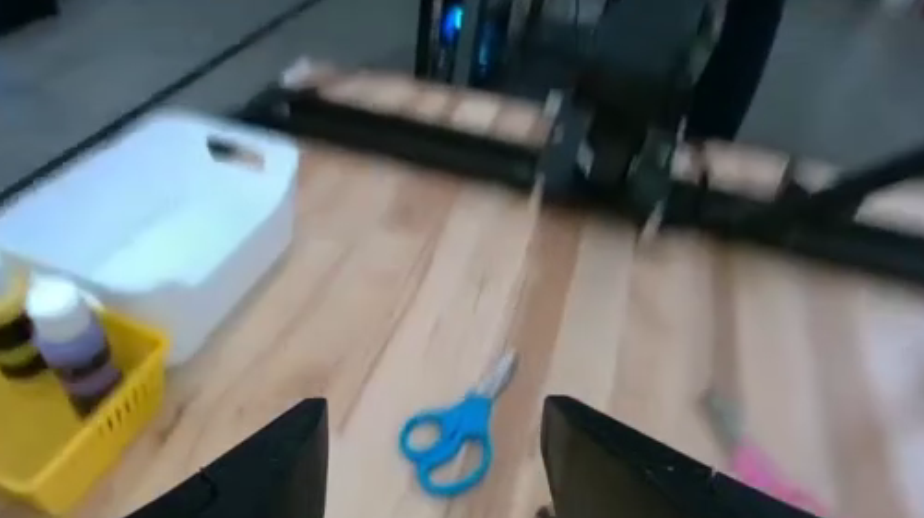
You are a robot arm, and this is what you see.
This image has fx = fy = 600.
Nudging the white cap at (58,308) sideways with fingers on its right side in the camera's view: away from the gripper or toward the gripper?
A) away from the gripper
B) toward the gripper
A)
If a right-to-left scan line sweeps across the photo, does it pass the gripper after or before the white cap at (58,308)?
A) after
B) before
B)
